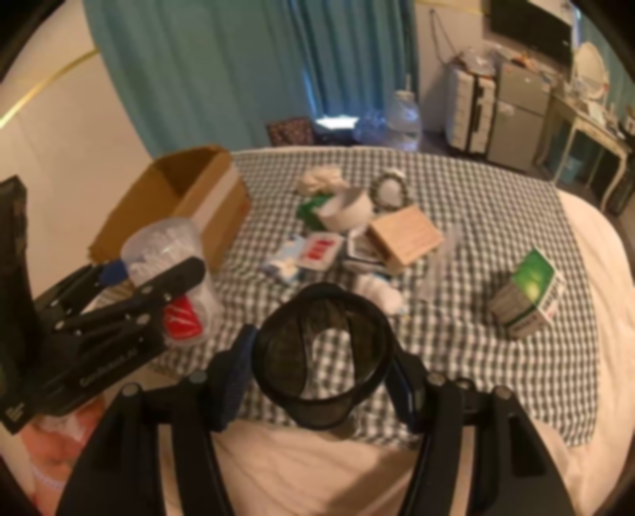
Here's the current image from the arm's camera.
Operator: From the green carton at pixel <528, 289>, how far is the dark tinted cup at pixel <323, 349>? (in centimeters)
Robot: approximately 26.1 cm
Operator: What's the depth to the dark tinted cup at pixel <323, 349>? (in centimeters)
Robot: approximately 28.9 cm
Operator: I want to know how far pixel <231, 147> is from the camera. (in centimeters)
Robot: approximately 107.0 cm
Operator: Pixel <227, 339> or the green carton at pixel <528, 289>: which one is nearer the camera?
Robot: the green carton at pixel <528, 289>
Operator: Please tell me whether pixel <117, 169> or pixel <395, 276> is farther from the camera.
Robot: pixel <117, 169>
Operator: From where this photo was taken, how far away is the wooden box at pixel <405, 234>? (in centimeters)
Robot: approximately 30.0 cm
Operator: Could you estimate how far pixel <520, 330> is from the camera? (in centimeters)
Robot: approximately 22.1 cm
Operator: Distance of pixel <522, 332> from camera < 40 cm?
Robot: yes
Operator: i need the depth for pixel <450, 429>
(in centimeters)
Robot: approximately 4.8 cm
